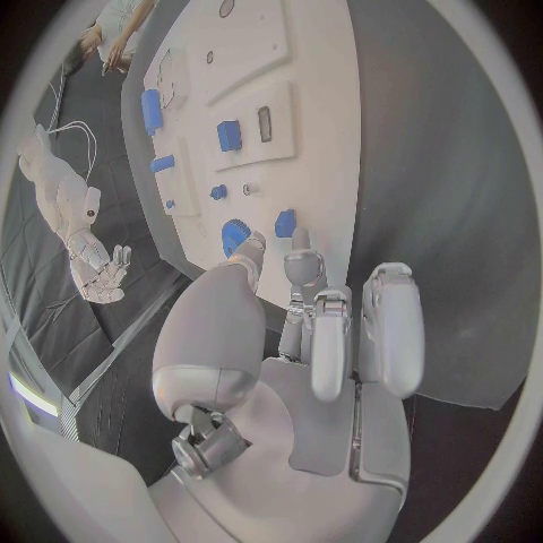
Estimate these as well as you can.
**What is the depth value of the surface at (199,261)?**
34cm

**What is the depth value of the surface at (178,131)?**
18cm

**What is the depth value of the surface at (354,123)?**
8cm

**What is the depth value of the surface at (365,164)?**
9cm

**What is the depth value of the surface at (332,251)?**
14cm

**What is the depth value of the surface at (373,171)?**
9cm

**How long would a straight line from the surface at (199,261) to the surface at (178,131) be?**
23cm

**distance from camera to the surface at (298,156)?**
12cm

